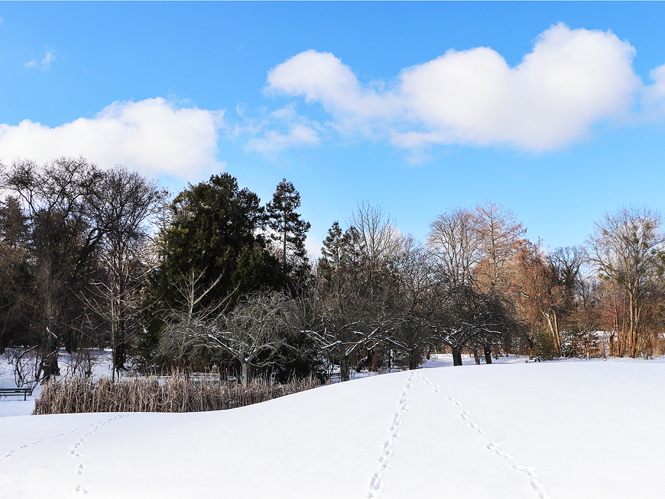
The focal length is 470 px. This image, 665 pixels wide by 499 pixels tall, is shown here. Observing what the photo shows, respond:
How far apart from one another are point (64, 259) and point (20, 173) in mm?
5206

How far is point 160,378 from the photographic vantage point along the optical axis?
16740 mm

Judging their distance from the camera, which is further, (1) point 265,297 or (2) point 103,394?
(1) point 265,297

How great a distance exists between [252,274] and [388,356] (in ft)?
24.4

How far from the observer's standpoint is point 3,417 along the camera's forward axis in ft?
36.4

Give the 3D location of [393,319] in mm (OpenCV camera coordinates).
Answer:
(2076, 2379, 15979)

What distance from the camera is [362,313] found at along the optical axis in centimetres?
1597

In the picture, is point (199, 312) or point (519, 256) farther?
point (519, 256)

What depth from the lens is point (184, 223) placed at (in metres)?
20.3

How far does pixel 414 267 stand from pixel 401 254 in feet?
26.2

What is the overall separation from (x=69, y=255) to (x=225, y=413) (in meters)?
19.1

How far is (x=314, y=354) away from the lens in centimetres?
1732

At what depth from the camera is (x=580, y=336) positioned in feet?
81.1

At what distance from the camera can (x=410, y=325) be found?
16.7 meters

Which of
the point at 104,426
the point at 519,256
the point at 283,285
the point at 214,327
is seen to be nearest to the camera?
the point at 104,426

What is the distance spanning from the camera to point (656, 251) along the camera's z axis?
23.8 metres

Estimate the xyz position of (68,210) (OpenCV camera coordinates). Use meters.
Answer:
(-13.52, -2.00, 24.99)

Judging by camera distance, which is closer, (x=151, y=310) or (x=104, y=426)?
(x=104, y=426)

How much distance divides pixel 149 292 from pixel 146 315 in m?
1.88

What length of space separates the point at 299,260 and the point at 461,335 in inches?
503

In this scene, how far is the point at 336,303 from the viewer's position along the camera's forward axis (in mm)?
16419

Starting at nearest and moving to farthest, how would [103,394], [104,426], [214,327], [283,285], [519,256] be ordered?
[104,426]
[103,394]
[214,327]
[283,285]
[519,256]

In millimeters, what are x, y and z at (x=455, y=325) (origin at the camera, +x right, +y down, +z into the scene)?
(4582, 2809, 17324)
